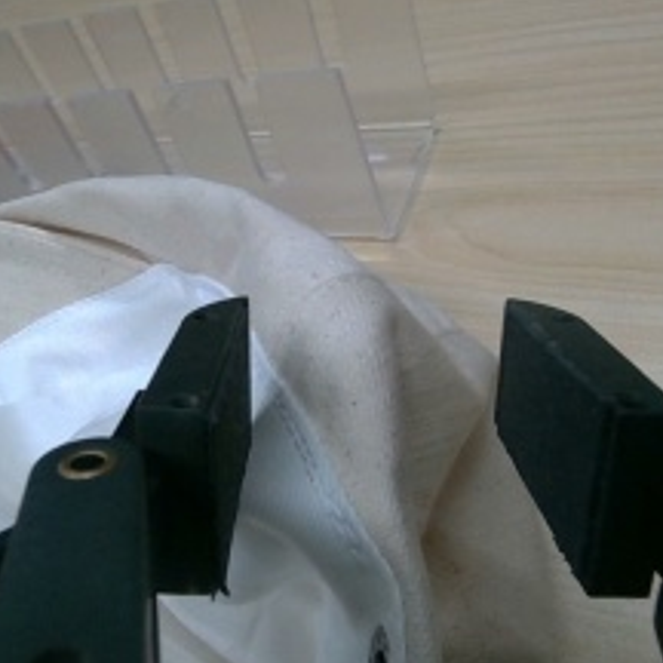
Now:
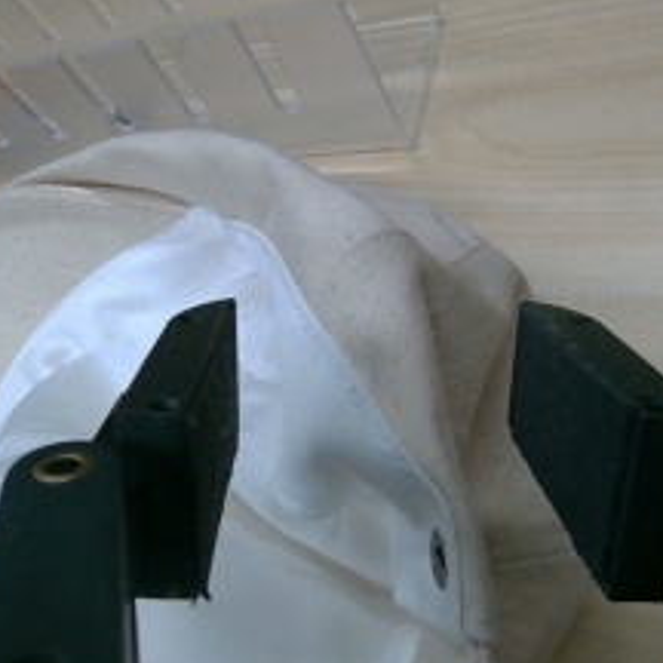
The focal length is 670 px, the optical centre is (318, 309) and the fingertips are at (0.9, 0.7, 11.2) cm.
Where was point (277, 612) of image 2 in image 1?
out of view
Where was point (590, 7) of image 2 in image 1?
[584, 131]
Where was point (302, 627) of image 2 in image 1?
out of view
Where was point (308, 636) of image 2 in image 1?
out of view
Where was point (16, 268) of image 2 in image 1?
out of view
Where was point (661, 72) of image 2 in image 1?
[652, 194]
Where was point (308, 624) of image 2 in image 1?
out of view
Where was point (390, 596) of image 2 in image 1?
out of view
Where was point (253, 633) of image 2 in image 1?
out of view
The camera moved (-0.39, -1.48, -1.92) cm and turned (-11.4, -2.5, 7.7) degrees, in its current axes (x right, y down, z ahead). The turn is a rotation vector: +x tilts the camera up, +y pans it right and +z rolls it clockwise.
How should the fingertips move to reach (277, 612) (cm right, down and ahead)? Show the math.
Match in image 1: out of view, so can't triangulate
Depth by eye ~ 14.2 cm
Right of the camera = (x - centre x) * depth / focal length = (277 - 318) * 14.2 / 670 = -0.9 cm
Down from the camera = (y - centre y) * depth / focal length = (612 - 309) * 14.2 / 670 = 6.4 cm
Offset = (right, down, depth) - fingertips = (-0.9, 6.4, 14.2) - (0.9, 0.7, 11.2) = (-1.8, 5.7, 3.0) cm
Between the fingers? no
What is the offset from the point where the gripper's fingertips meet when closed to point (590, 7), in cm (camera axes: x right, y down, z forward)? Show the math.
Match in image 1: (584, 131)
Lens distortion: small
Corrected for the turn = (584, 131) rotated by (11.4, 2.5, -7.7) degrees = (604, -68)
Disparity in y = -68 - 7 = -75 px
Pixels from centre = -68 - 309 = -377 px
Depth = (focal length * move down - pixels from centre * move ahead) / disparity = (670 * (-1.48) - (-377) * (-1.92)) / (-75) = (-991.6 - 723.84) / (-75) = -1715.44 / (-75) = 22.9 cm
Right of the camera = (x - centre x) * depth / focal length = (590 - 318) * 22.9 / 670 = 9.3 cm
Down from the camera = (y - centre y) * depth / focal length = (7 - 309) * 22.9 / 670 = -10.3 cm
Offset = (right, down, depth) - fingertips = (9.3, -10.3, 22.9) - (0.9, 0.7, 11.2) = (8.4, -11.0, 11.7) cm
Between the fingers? no
